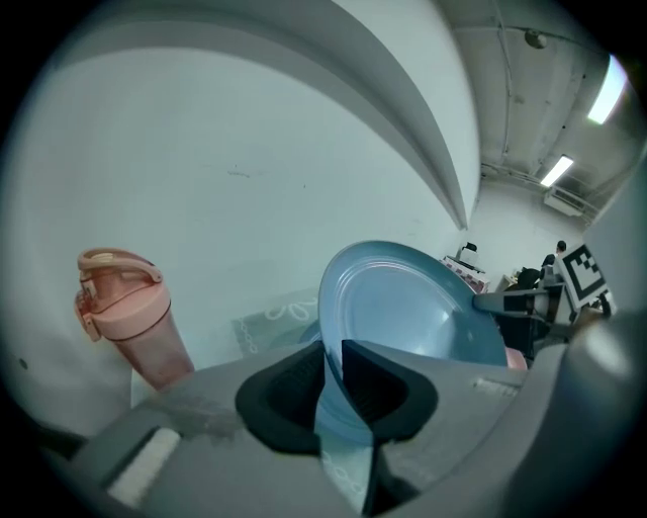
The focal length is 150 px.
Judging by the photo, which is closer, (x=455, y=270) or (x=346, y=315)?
(x=346, y=315)

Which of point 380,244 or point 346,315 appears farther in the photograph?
point 380,244

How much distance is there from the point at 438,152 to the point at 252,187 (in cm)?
98.2

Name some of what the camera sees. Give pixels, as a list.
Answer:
- pink cup (126, 317)

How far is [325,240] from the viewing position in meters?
0.516

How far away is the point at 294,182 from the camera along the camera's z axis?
373 mm

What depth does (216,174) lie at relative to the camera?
0.255 m

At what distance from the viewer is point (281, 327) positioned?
0.284m

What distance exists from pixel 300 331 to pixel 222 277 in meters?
0.242

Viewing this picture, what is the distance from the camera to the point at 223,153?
9.61 inches

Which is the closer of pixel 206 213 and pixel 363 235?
pixel 206 213

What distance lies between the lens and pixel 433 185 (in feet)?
3.205

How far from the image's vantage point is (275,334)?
0.263 meters

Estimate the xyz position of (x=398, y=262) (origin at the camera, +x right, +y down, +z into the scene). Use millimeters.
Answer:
(99, 0, 204)

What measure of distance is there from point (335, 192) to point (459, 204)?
1.981 metres

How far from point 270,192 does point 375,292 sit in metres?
0.337

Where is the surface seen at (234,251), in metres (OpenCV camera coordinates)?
(-0.235, -0.027, 0.342)

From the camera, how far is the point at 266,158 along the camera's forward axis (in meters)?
0.304
